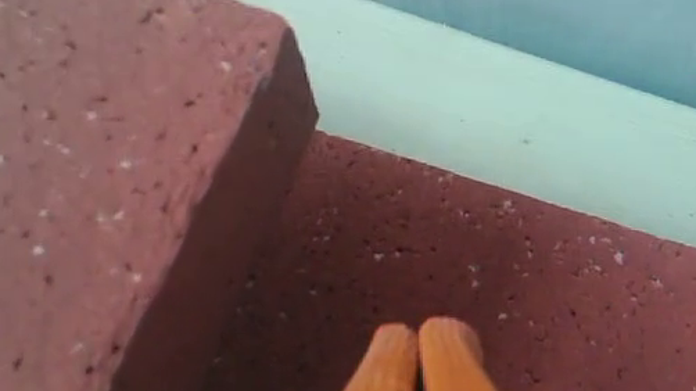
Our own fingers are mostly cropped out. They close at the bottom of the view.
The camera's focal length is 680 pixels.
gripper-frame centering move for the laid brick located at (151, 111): Left by 47 mm / up by 43 mm.
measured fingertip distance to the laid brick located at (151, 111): 66 mm.
